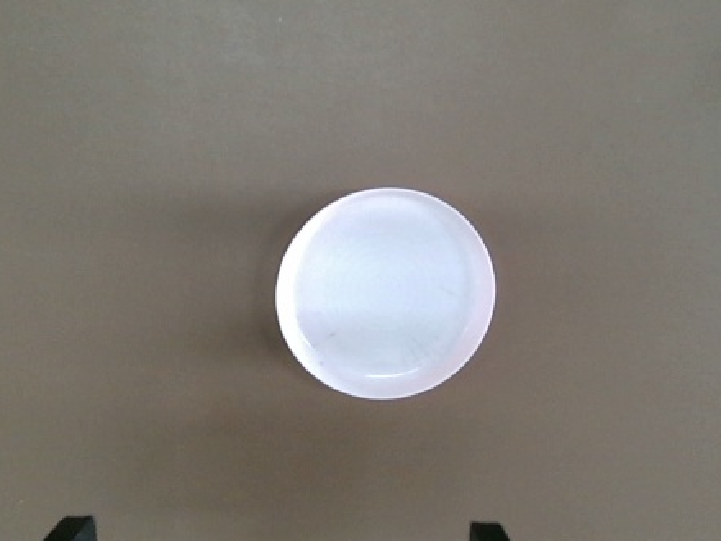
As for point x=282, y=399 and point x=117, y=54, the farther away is point x=282, y=399.
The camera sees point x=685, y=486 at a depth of 62 cm.
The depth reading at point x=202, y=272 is 53 cm.
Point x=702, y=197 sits 56 cm from the camera.
